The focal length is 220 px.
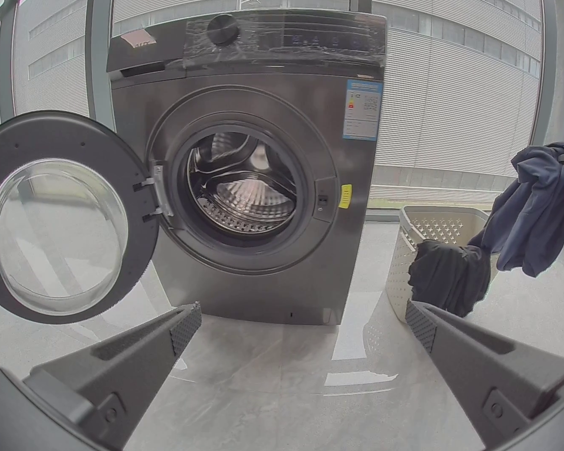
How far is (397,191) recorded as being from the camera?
4.105ft

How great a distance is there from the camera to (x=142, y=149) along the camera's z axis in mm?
440

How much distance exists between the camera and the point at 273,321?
698mm

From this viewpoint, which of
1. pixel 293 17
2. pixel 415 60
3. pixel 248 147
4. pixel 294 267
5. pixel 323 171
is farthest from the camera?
pixel 415 60

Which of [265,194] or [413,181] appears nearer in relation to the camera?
[265,194]

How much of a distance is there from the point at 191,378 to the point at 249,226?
18.81 inches

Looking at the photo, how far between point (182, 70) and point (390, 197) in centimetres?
129.6

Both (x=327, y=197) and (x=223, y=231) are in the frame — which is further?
(x=223, y=231)

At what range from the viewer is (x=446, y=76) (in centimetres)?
84.5

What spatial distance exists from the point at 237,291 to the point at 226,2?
132.1cm

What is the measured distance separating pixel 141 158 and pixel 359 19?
21.15 inches

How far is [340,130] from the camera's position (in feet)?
1.223

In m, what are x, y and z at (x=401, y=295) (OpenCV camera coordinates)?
(0.396, 0.245, 0.673)

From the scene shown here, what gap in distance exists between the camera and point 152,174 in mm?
472

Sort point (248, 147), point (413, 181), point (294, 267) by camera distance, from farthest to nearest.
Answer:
point (413, 181) → point (248, 147) → point (294, 267)

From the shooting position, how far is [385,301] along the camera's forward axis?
77.7 cm

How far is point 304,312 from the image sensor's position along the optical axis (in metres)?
0.658

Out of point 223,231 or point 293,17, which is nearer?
point 293,17

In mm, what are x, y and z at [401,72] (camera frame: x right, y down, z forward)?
(624, -788, 879)

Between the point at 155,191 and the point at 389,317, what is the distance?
2.718ft

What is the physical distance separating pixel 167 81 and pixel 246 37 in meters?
0.179

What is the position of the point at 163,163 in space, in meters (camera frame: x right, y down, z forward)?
(-0.274, -0.134, 0.458)

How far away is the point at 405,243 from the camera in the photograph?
646mm
